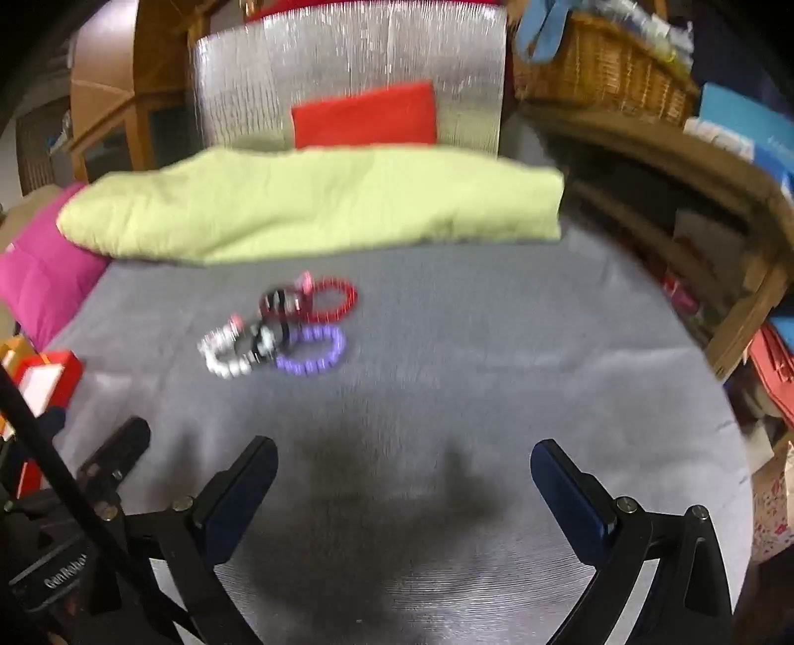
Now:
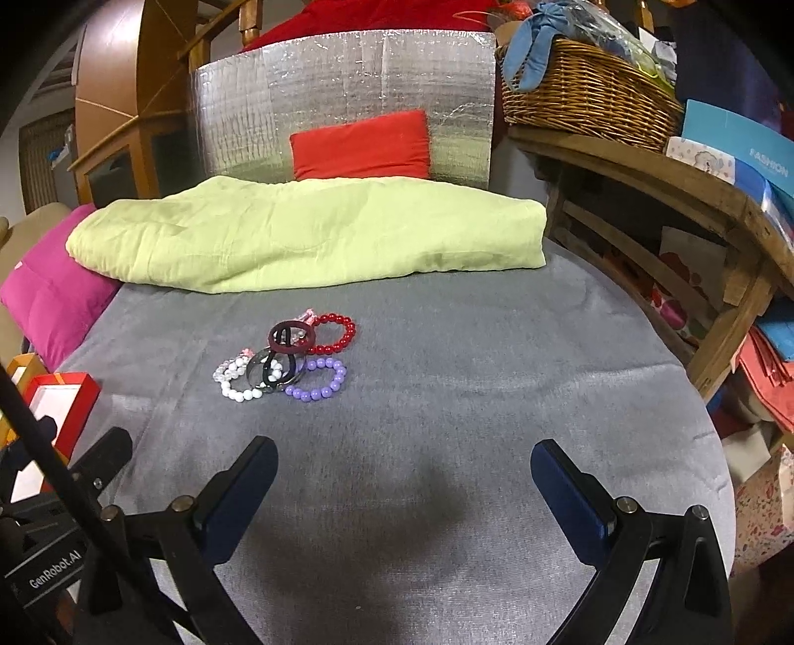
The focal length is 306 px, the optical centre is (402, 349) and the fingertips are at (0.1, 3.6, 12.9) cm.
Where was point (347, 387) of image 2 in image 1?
[348, 360]
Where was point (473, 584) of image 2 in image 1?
[496, 593]
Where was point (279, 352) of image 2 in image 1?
[271, 319]
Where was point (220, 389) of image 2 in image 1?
[204, 362]
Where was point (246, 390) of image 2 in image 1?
[233, 363]
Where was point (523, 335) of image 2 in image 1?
[542, 309]
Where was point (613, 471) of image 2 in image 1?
[643, 459]
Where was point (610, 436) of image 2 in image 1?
[638, 421]
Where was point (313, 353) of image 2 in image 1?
[310, 322]
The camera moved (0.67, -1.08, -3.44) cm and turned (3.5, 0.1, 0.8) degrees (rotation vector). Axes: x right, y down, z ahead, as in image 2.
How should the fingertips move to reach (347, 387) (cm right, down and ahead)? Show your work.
Same point in image 1: (348, 360)
Lens distortion: small
With the camera's turn undone = (348, 360) rotated by (-3.5, -0.1, -0.8) degrees = (348, 380)
Shift in y = 380 − 387 = -7 px, too small to triangulate
Estimated depth ≈ 27.3 cm
Right of the camera = (x − centre x) × depth / focal length = (347 − 402) × 27.3 / 306 = -4.9 cm
Down from the camera = (y − centre y) × depth / focal length = (387 − 349) × 27.3 / 306 = 3.4 cm
Offset = (right, down, depth) − fingertips = (-4.9, 3.4, 27.3) − (0.1, 3.6, 12.9) = (-5.0, -0.2, 14.4) cm
If I closed now, would that point be between the fingertips? no
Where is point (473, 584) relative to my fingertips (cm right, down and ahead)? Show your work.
Same point in image 1: (496, 593)
Lens distortion: too large to triangulate
Estimated depth ≈ 14.4 cm
Right of the camera ≈ 4.4 cm
Down from the camera ≈ 14.6 cm
Offset = (right, down, depth) − fingertips = (4.4, 14.6, 14.4) − (0.1, 3.6, 12.9) = (4.3, 11.0, 1.5) cm
If I closed now, would that point be between the fingertips? no
